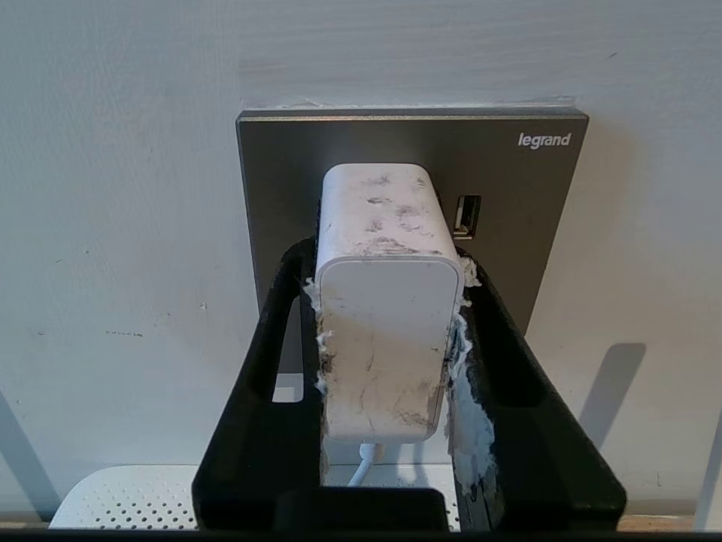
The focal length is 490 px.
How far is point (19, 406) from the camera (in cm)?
19.6
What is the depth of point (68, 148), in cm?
13.7
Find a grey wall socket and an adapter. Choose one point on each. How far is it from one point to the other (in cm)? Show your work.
Grey wall socket: at (411, 144), depth ≈ 12.7 cm
Adapter: at (389, 332), depth ≈ 10.2 cm
Difference across the image ≈ 4.7 cm
Depth difference = 12.7 − 10.2 = 2.5 cm
Total distance = √(difference across the image² + depth difference²) = √(4.7² + 2.5²) = 5.3 cm
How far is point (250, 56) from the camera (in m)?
0.123
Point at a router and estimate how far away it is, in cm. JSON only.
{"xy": [139, 496], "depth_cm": 20.7}
